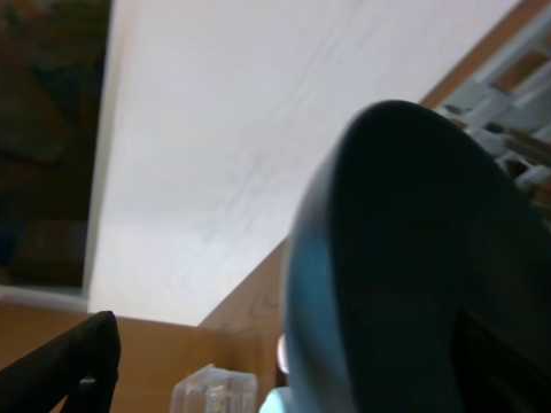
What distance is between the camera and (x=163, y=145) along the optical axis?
553 mm

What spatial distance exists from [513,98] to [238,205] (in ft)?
1.580

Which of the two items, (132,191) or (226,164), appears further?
(132,191)

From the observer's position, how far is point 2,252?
46.00 inches

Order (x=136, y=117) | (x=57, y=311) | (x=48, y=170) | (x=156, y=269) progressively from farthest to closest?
(x=48, y=170)
(x=57, y=311)
(x=156, y=269)
(x=136, y=117)

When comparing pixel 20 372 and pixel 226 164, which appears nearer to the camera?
pixel 20 372

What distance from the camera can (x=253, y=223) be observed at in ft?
2.385

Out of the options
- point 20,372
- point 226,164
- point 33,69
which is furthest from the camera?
point 33,69

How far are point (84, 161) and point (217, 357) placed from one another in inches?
36.52

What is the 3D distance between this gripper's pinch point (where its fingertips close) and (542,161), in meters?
0.285

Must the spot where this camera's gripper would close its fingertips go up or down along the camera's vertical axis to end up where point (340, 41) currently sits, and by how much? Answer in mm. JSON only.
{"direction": "up", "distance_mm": 218}

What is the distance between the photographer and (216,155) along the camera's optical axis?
1.859 ft

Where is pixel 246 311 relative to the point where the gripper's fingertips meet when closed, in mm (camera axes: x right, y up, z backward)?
(-70, -211, -780)

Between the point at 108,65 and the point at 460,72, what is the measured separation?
0.409 meters

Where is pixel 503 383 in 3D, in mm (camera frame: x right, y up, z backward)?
(43, -33, -68)

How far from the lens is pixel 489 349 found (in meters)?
0.072

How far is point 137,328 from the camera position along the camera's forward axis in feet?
4.048

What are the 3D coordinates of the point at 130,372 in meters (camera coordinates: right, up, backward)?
(-0.448, -0.514, -1.161)

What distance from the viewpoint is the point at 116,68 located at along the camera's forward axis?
1.463 ft

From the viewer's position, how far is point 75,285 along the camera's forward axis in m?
1.192

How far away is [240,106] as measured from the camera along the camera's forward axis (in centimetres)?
48.7

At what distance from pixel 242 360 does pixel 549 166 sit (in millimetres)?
717

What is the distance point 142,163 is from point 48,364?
0.552 meters

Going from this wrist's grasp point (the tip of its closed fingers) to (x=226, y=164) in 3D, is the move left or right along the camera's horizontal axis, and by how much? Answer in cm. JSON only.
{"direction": "left", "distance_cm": 7.8}

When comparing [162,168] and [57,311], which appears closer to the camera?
[162,168]

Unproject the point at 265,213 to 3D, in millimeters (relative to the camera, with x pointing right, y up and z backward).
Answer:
(-17, -14, -699)
